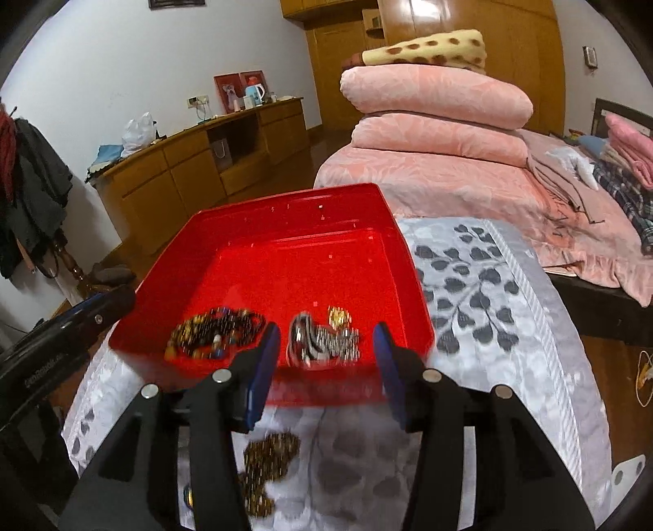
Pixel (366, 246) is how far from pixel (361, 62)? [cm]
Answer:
76.3 centimetres
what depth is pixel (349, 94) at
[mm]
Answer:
700 millimetres
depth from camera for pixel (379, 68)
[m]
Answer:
0.611 metres
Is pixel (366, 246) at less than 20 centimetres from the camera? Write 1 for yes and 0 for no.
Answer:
0
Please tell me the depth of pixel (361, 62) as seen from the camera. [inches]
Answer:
25.3 inches
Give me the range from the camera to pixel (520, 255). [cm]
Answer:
24.4 centimetres
